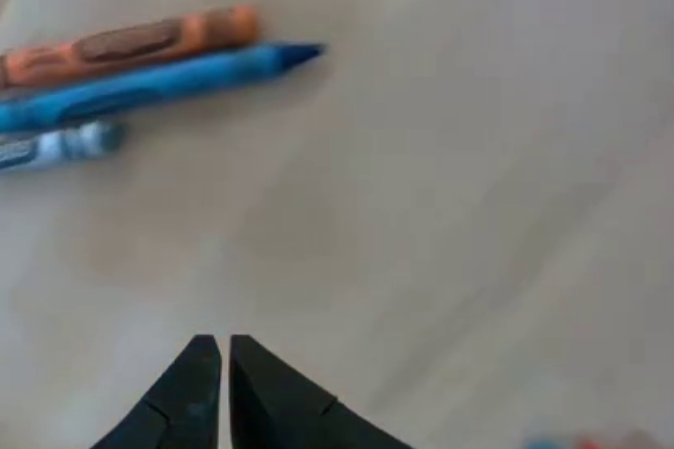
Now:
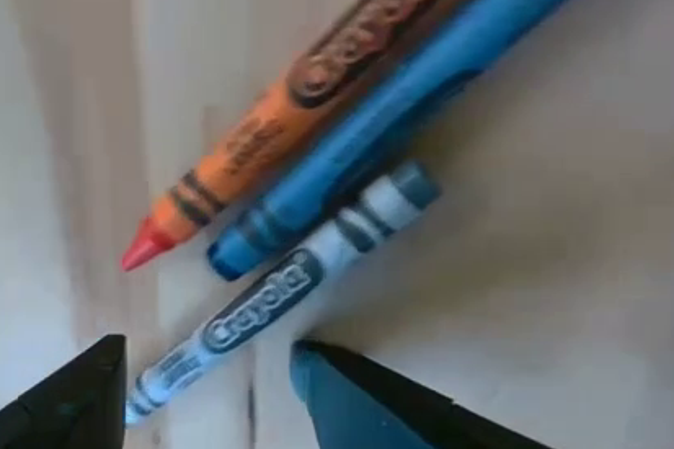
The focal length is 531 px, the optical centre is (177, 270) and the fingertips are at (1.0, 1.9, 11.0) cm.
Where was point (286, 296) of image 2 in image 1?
[11, 157]
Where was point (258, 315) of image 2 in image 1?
out of view
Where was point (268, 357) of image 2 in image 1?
out of view
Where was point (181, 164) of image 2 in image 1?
[5, 49]
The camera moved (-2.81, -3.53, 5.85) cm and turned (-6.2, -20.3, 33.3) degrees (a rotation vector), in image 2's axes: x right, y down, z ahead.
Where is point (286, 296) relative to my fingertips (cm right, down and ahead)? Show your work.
In image 1: (11, 157)
Lens distortion: small
Corrected for the turn = (11, 157) rotated by (6.2, 20.3, -33.3) degrees = (144, 161)
Parallax in x = 144 - 286 = -142 px
Pixels from centre = 144 - 177 = -33 px
Depth = (focal length * move right - pixels from centre * move ahead) / parallax = (531 * (-2.81) - (-33) * 5.85) / (-142) = (-1492.11 - (-193.05)) / (-142) = -1299.06 / (-142) = 9.1 cm
Right of the camera = (x - centre x) * depth / focal length = (286 - 177) * 9.1 / 531 = 1.9 cm
Down from the camera = (y - centre y) * depth / focal length = (296 - 270) * 9.1 / 531 = 0.4 cm
From the fingertips = (right, down, depth) - fingertips = (1.9, 0.4, 9.1) - (1.0, 1.9, 11.0) = (0.9, -1.5, -1.9) cm
If I closed now, would that point be between the fingertips? no
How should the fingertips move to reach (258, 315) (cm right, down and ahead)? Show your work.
In image 1: out of view, so can't triangulate
Depth ~ 9.6 cm
Right of the camera = (x - centre x) * depth / focal length = (258 - 177) * 9.6 / 531 = 1.5 cm
Down from the camera = (y - centre y) * depth / focal length = (315 - 270) * 9.6 / 531 = 0.8 cm
From the fingertips = (right, down, depth) - fingertips = (1.5, 0.8, 9.6) - (1.0, 1.9, 11.0) = (0.5, -1.1, -1.4) cm
If I closed now, would that point be between the fingertips? maybe
